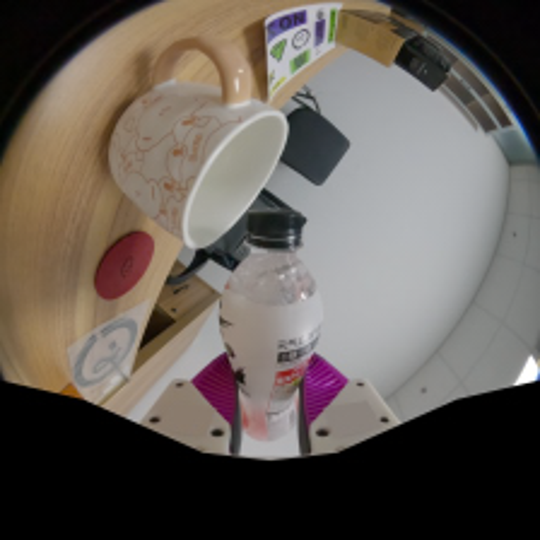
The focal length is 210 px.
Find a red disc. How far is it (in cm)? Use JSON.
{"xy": [126, 266], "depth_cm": 18.8}
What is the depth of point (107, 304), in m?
0.189
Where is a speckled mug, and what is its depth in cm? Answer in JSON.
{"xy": [189, 160], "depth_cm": 6.6}
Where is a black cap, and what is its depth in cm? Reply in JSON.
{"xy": [278, 227], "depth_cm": 9.1}
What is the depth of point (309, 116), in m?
0.927
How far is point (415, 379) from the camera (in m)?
1.433
